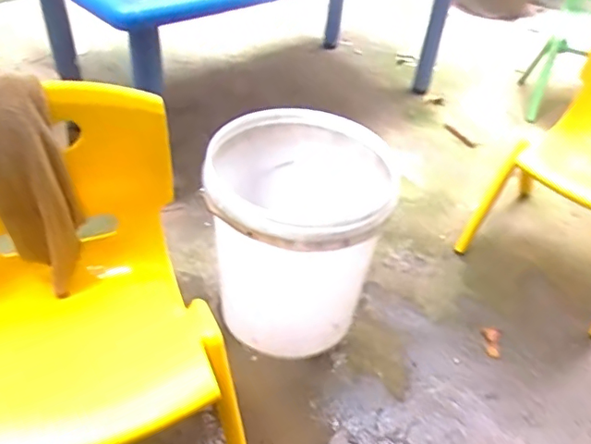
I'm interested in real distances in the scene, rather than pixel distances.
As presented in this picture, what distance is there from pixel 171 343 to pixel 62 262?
187 mm

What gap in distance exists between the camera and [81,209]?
2.261ft

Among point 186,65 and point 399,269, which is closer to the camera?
point 399,269

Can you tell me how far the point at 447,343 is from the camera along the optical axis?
1002mm

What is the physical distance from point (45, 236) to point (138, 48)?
379 mm

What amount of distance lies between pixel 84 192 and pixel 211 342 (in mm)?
247

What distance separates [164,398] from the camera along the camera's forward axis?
66.8 centimetres

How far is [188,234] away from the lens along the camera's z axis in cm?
120.3

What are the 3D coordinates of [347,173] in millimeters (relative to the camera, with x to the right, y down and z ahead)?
(92, -86, 953)

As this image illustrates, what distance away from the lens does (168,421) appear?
1.931 feet

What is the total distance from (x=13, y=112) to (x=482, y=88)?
142.8 centimetres

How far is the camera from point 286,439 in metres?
0.880

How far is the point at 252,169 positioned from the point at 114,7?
39.3 cm

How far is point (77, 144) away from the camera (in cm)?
63.4

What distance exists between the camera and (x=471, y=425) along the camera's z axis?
2.903 feet

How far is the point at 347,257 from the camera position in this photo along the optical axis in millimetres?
866

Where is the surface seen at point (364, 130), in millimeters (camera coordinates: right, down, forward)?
(117, -155, 917)

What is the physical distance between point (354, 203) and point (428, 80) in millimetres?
788

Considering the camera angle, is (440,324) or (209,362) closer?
(209,362)

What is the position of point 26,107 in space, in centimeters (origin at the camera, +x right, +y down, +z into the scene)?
(-29.4, -12.4, 58.7)

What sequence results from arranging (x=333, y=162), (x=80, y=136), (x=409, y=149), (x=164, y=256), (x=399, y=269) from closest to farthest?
(x=80, y=136), (x=164, y=256), (x=333, y=162), (x=399, y=269), (x=409, y=149)

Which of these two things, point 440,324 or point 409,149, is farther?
point 409,149

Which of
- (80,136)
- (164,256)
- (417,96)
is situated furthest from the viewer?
(417,96)
